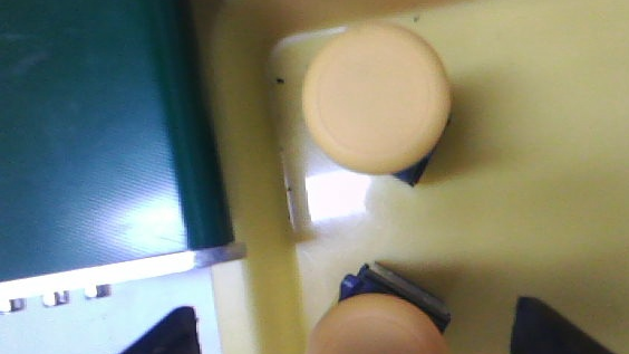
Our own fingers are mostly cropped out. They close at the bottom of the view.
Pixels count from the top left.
> Must the end effector translate rightward to align with the yellow tray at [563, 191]?
A. Yes
B. No
A
> Distance, please: fingertips to the yellow button at [375, 89].
A. 6.6 centimeters
B. 22.1 centimeters
C. 40.4 centimeters
D. 12.1 centimeters
A
> how far do I still have to push forward to be even with the yellow tray
A. 5.3 centimeters
B. 10.2 centimeters
B
